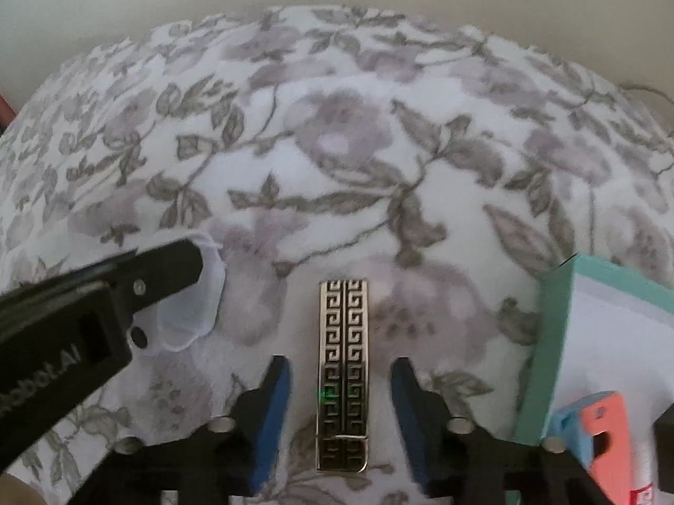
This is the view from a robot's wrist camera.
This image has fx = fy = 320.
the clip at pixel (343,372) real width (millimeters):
18
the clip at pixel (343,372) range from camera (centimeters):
11.6
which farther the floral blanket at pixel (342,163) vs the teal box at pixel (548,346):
floral blanket
